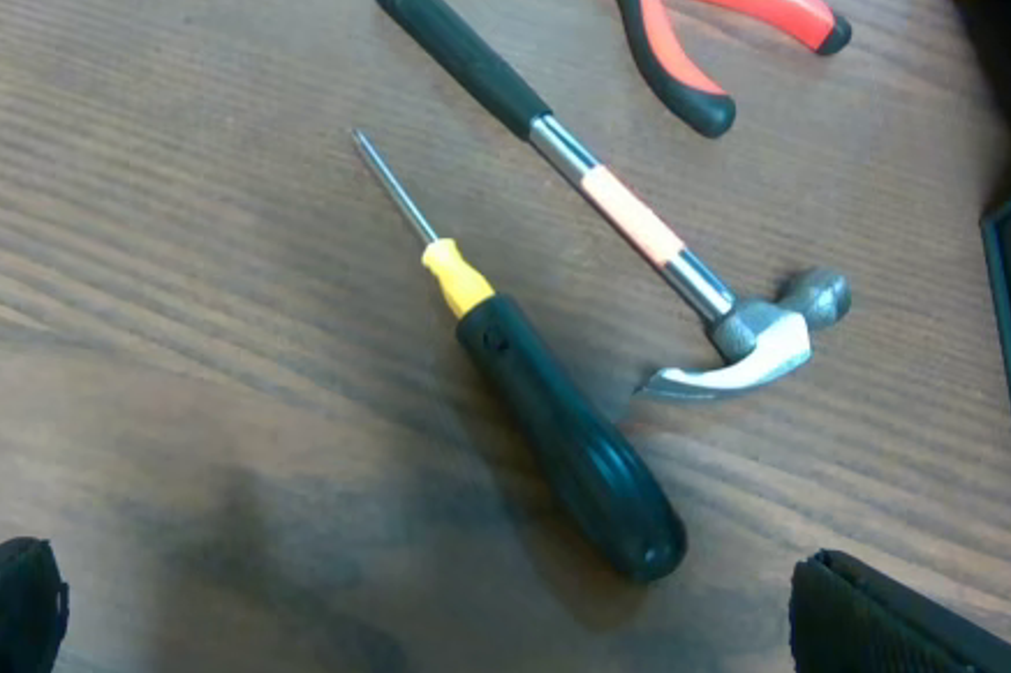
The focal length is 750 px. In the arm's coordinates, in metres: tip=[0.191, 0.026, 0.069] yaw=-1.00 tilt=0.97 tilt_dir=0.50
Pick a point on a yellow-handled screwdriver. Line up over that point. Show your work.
Yellow-handled screwdriver: pixel (602, 484)
Going straight down, the gripper lands at: (389, 651)
Error right in the image ≈ 0.046 m
Error up in the image ≈ 0.033 m
Image right, in the arm's axes = (cos(yaw), sin(yaw)) = (cos(-1.00), sin(-1.00)) = (0.540, -0.841)
Image up, in the arm's axes = (-sin(yaw), cos(yaw)) = (0.841, 0.540)
Move = error right × image right + error up × image up = 0.046 × (0.540, -0.841) + 0.033 × (0.841, 0.540) = (0.053, -0.021) m
Goal = tip + move = (0.191, 0.026) + (0.053, -0.021) = (0.244, 0.005) m
Length of the move = √(0.053² + (-0.021)²) = 0.057 m
Lined up before the move (within 0.02 m)? 0.057 ≥ 0.02, so no
